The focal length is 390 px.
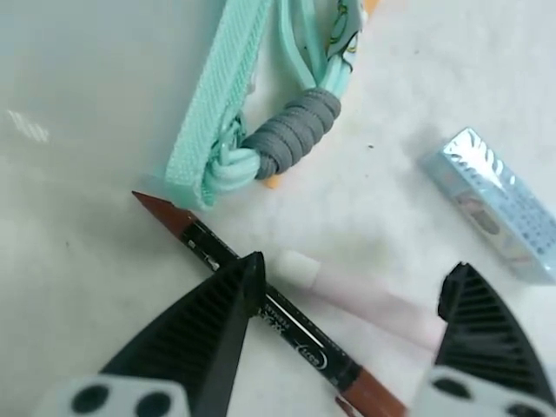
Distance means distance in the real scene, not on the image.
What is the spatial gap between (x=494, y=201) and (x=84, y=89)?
0.515 ft

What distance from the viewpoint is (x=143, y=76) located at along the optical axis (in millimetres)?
155

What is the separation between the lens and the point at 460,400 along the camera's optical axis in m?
0.07

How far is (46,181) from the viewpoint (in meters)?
0.15

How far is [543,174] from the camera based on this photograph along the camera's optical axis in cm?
15.2

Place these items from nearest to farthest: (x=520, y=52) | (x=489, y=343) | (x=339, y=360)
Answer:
(x=489, y=343) < (x=339, y=360) < (x=520, y=52)

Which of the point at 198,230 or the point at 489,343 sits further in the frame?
the point at 198,230

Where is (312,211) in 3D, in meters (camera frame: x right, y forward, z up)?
(0.010, 0.148, -0.001)

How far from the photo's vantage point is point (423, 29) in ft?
0.53

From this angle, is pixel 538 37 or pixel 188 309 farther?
pixel 538 37

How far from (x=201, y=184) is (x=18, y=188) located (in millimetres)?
82

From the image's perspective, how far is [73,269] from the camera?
14.2cm

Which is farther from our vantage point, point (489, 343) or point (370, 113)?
point (370, 113)

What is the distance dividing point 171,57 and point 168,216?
0.07 metres

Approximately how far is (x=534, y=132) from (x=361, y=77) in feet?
0.23

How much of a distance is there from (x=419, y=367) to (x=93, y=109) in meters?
0.15

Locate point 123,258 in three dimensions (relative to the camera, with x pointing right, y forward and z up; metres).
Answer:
(-0.059, 0.143, -0.018)

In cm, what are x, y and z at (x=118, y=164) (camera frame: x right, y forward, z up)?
(-6.4, 14.9, 1.7)

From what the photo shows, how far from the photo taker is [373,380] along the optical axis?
0.434ft

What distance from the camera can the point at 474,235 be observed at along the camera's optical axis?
14.7 centimetres

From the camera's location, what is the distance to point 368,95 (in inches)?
6.13

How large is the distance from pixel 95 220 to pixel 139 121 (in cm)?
4.1

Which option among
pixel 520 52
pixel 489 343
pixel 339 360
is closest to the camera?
pixel 489 343
